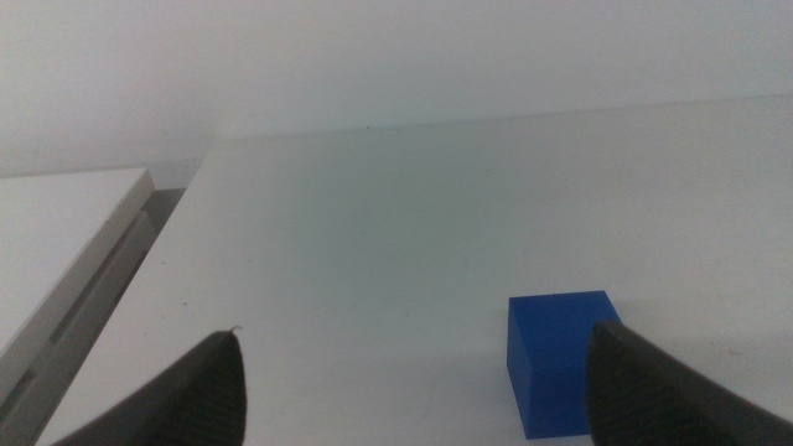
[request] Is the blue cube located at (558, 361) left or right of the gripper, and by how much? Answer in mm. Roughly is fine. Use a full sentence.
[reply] Taken left-right from the claw, the blue cube located at (558, 361) is located 69 mm to the right.
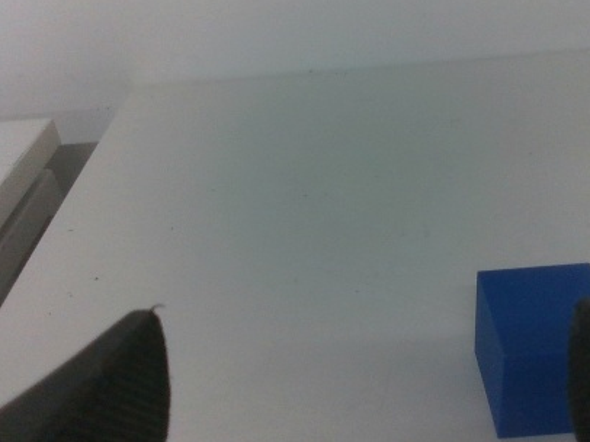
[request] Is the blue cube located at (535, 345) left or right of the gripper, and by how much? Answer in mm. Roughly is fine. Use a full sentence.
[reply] Taken left-right from the claw, the blue cube located at (535, 345) is located 69 mm to the right.
